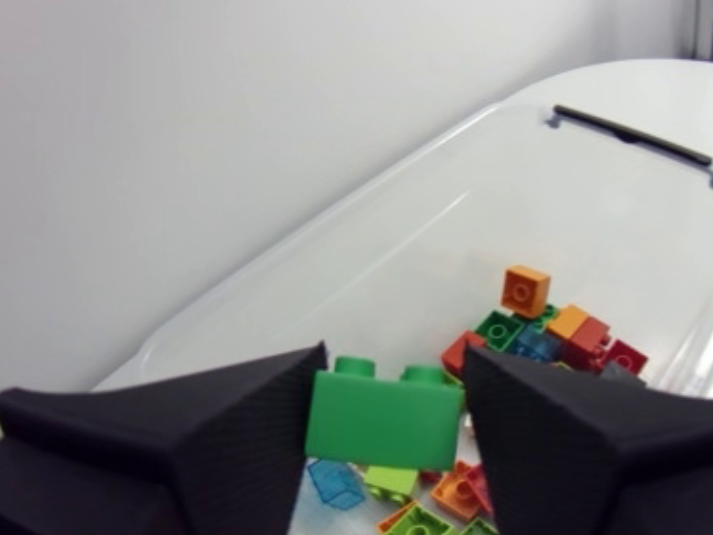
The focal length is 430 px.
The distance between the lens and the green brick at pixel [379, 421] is 85 mm.
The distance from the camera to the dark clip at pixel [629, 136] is 197 mm.
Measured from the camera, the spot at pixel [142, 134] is 361 mm away.
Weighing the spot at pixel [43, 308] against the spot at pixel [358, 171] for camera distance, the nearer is the spot at pixel [43, 308].
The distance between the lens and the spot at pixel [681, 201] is 378 mm.
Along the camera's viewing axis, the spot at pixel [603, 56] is 774 mm out.
